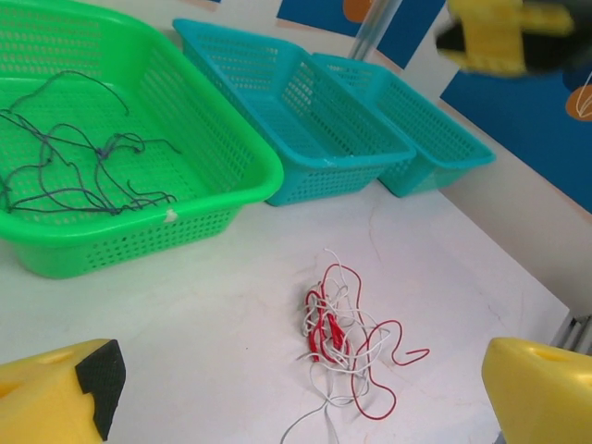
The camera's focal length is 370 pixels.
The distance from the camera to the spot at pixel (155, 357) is 28.8cm.
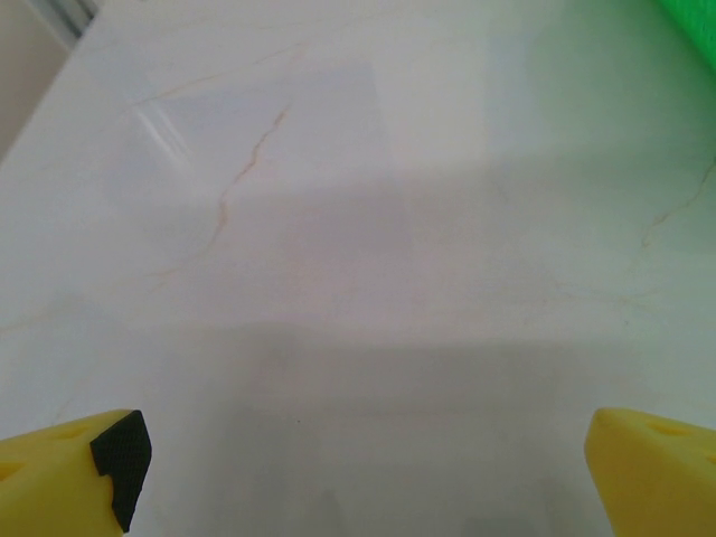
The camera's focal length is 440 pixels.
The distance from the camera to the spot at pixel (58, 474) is 6.9cm.
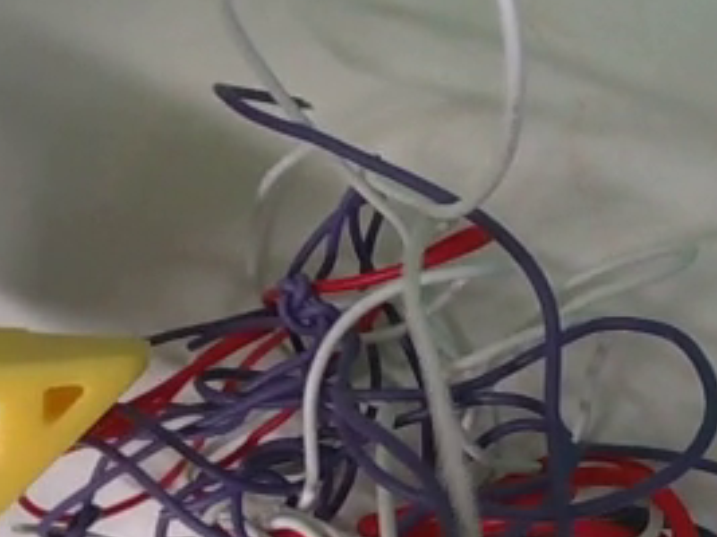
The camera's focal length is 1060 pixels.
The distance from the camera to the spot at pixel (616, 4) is 18.2cm.
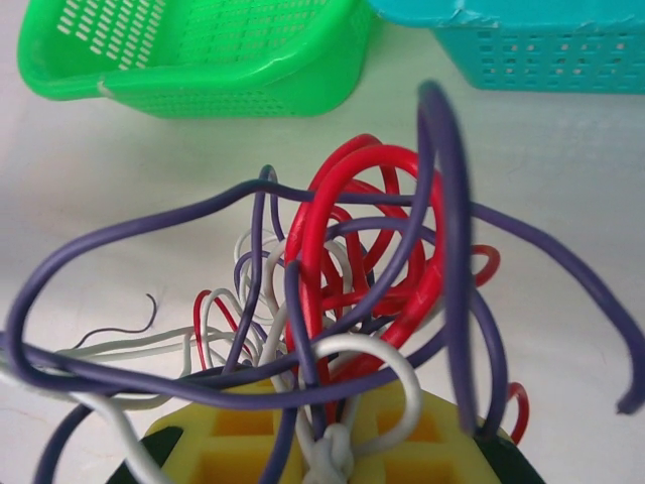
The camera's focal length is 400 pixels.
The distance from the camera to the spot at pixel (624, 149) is 20.6cm.
